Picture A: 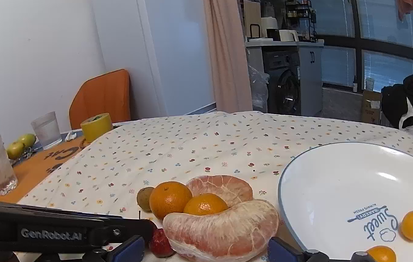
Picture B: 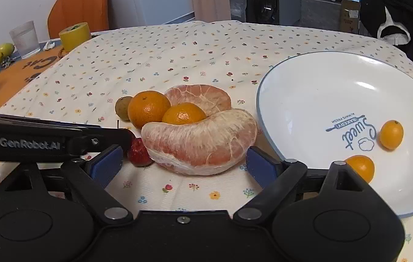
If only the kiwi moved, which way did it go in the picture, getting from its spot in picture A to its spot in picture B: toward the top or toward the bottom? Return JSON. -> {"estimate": "toward the top"}
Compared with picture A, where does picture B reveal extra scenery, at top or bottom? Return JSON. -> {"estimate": "bottom"}
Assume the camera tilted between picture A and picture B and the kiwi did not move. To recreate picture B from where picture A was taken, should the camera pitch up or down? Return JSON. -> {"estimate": "down"}
